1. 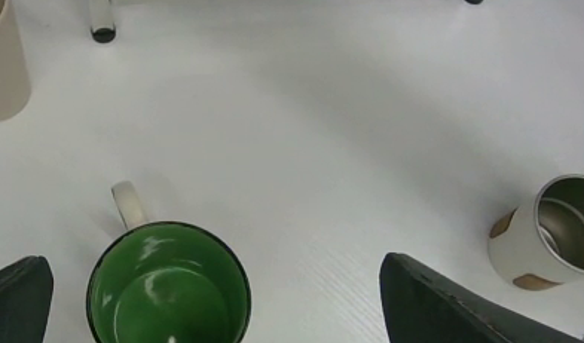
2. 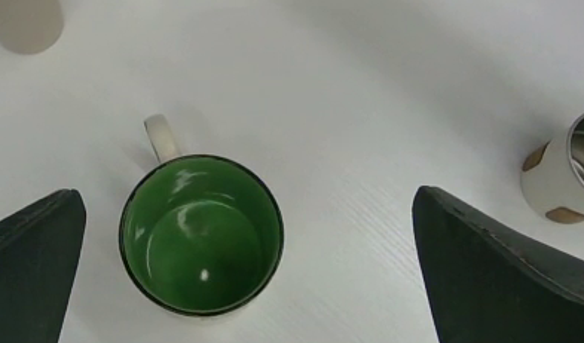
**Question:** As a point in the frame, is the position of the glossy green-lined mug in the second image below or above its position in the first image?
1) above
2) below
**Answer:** 1

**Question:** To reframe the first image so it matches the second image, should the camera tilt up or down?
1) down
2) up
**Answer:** 1

